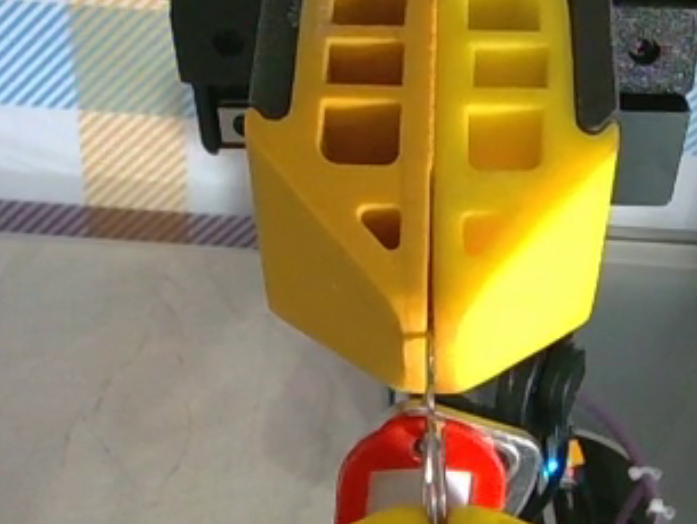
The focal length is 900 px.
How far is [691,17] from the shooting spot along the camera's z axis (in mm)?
160

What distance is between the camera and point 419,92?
0.12 m

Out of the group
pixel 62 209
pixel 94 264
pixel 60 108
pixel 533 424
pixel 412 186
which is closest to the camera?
pixel 412 186

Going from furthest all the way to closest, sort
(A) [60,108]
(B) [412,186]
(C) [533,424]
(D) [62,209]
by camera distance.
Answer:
(D) [62,209] → (A) [60,108] → (C) [533,424] → (B) [412,186]

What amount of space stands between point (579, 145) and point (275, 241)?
42 mm

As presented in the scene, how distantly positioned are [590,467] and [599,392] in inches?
2.87

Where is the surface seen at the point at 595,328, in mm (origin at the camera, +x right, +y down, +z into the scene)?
(181, 48, 648)

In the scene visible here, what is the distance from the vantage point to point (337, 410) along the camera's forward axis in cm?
56.6

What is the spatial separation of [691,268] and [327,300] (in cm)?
67.1

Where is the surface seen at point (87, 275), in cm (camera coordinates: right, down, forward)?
(-19.0, 0.9, 68.0)

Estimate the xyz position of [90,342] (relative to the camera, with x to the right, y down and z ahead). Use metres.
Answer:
(-0.169, 0.052, 0.613)

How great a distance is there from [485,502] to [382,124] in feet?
0.16

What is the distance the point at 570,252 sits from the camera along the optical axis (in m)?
0.12

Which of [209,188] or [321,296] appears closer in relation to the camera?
[321,296]

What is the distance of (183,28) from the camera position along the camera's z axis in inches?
6.61

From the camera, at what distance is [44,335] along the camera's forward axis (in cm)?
61.8

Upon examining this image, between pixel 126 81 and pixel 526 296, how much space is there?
0.67 meters

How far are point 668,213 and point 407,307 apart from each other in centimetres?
71.7

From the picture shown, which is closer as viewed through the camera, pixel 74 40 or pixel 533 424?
pixel 533 424

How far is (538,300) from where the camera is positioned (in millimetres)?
116

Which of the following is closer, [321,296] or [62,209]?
[321,296]

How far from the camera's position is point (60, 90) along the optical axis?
74.4 cm

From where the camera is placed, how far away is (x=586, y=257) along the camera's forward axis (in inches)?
4.75
